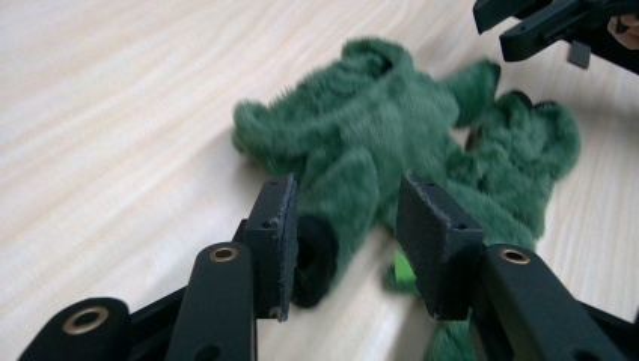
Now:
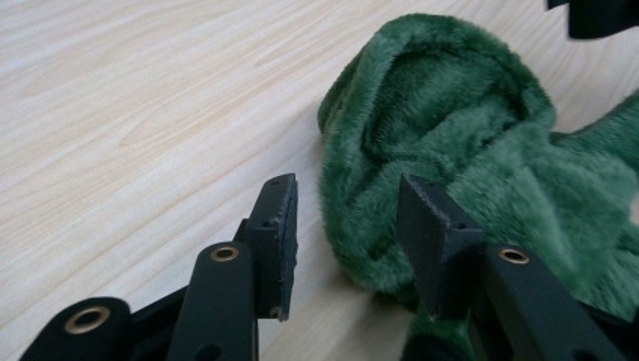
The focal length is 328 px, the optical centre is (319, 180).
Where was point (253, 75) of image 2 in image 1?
[115, 35]
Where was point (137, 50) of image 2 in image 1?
out of view
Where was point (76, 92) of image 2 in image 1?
out of view
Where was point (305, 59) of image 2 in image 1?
[164, 21]
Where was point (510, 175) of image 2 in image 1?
moved
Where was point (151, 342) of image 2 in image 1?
on the gripper
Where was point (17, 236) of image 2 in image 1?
out of view
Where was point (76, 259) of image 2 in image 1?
out of view
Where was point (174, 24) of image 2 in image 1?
out of view
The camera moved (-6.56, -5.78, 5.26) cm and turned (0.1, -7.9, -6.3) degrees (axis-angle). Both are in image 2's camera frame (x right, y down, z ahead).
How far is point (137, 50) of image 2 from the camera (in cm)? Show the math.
In image 1: out of view, so can't triangulate
Depth ≈ 22.1 cm
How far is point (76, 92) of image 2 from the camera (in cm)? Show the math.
In image 1: out of view, so can't triangulate
Depth ≈ 19.6 cm
